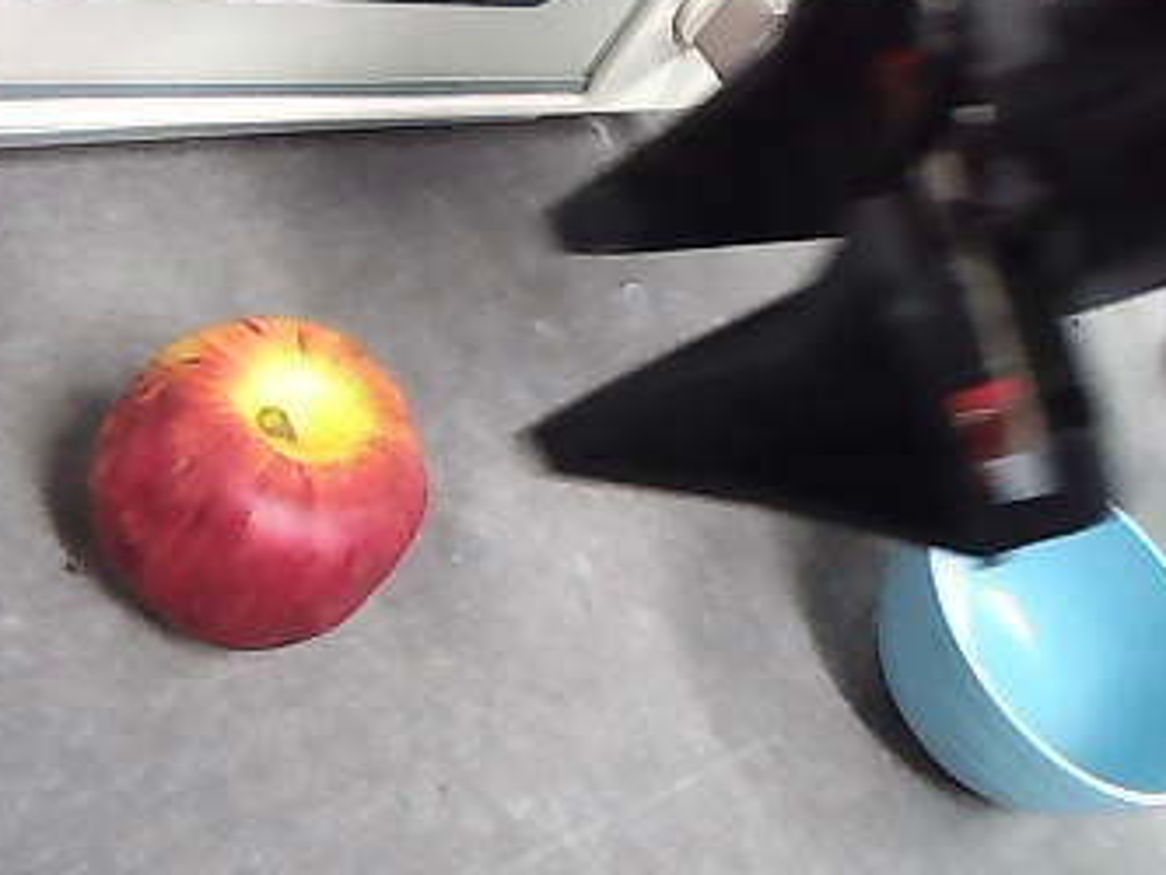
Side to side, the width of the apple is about 7.6 cm.
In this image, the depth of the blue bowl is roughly 54.0 cm.
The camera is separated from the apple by 34.0 cm.
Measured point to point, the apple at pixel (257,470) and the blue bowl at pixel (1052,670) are 30.3 cm apart.
